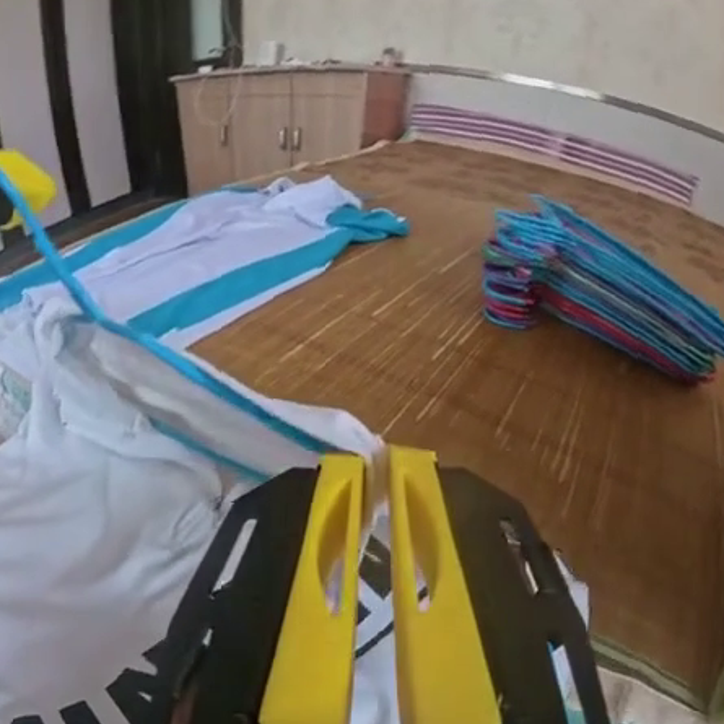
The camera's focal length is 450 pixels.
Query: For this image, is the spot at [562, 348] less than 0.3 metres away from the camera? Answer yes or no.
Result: no
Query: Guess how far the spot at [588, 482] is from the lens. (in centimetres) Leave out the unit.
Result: 48
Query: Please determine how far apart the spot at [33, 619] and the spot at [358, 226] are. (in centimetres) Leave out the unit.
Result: 99
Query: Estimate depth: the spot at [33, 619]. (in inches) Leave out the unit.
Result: 11
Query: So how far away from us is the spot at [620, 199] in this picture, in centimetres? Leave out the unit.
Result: 190
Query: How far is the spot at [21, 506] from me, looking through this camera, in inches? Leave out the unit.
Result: 16
